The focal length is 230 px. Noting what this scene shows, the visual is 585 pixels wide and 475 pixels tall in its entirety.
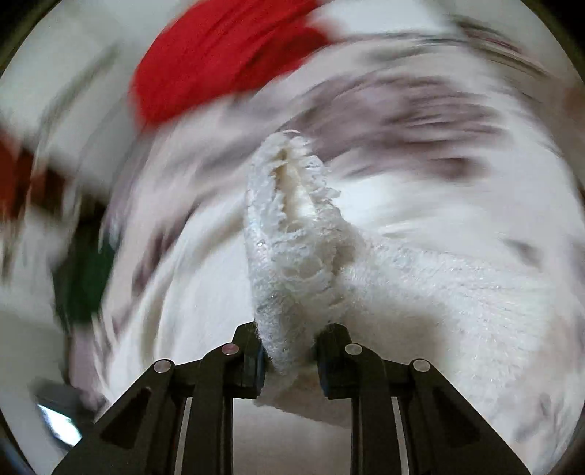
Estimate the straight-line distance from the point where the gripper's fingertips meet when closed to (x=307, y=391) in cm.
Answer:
6.3

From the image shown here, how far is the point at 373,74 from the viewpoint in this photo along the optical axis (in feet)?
0.860

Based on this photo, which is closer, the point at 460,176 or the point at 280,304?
the point at 280,304

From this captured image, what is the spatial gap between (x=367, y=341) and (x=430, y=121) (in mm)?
245

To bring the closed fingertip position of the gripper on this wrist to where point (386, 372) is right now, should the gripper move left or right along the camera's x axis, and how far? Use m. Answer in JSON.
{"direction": "right", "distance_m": 0.033}

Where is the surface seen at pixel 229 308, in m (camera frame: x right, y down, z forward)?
(-0.052, 0.052, 0.186)

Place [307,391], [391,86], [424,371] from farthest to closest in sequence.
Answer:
[391,86]
[307,391]
[424,371]

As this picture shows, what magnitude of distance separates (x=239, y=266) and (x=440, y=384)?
0.589ft

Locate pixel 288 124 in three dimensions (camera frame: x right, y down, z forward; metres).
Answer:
(-0.001, -0.170, 0.272)

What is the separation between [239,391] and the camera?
0.063 m

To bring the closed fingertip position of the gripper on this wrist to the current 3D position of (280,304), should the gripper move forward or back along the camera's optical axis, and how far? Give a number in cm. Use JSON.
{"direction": "back", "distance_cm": 5.2}

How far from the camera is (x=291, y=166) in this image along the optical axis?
0.082 meters

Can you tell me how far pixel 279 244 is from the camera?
0.076m

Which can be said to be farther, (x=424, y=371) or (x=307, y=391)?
(x=307, y=391)

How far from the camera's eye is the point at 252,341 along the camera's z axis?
83 millimetres

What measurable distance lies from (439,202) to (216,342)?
8.85 inches

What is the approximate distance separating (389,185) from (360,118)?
112 millimetres

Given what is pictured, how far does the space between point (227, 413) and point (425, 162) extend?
23.4 centimetres

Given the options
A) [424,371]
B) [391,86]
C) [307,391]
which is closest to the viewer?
[424,371]

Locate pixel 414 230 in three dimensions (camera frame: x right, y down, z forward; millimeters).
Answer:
(99, -15, 156)

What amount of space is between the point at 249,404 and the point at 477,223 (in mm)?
237

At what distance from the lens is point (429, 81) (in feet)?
0.709

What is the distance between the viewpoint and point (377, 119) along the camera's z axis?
220 millimetres

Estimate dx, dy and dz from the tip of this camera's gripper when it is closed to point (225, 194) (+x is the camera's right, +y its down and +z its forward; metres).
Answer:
(-0.077, -0.101, 0.126)

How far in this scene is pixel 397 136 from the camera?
0.652ft

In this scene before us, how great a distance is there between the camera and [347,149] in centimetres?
21.6

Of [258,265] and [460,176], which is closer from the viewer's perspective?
[258,265]
